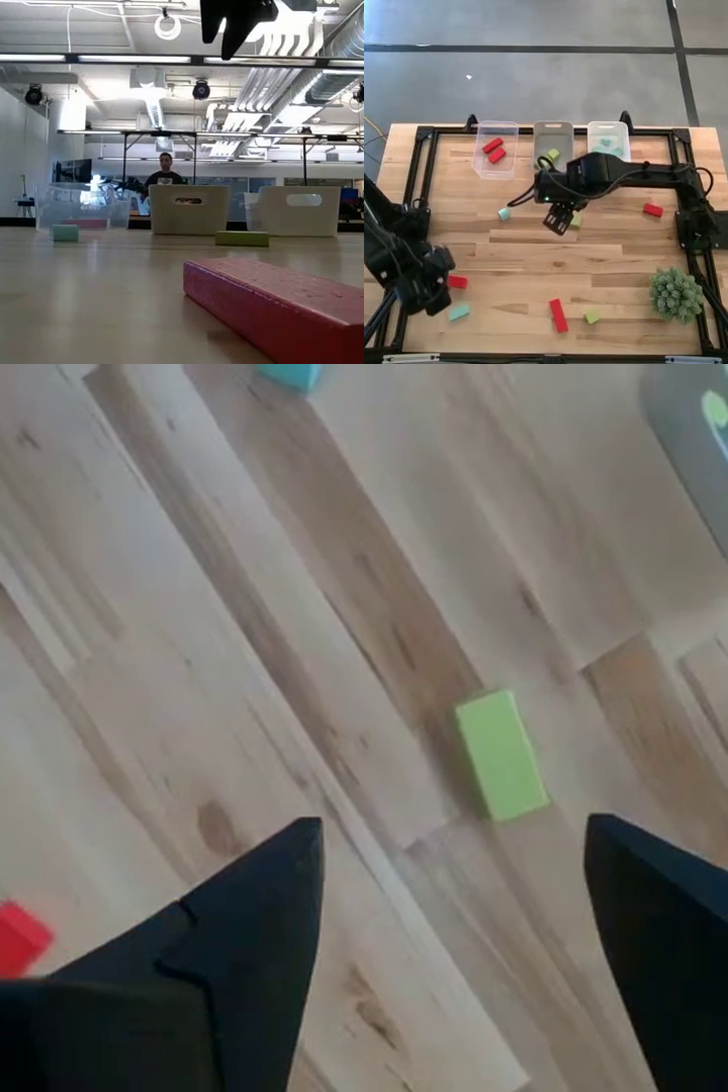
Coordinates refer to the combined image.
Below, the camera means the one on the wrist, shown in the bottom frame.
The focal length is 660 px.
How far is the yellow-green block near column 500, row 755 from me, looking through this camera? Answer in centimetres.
31.6 cm
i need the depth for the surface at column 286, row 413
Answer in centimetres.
32.2 cm
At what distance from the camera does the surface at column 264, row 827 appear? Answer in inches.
13.3 in
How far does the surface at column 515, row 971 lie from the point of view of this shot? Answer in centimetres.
33.9 cm
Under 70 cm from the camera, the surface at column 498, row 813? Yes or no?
Yes
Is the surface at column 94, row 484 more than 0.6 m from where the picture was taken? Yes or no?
No
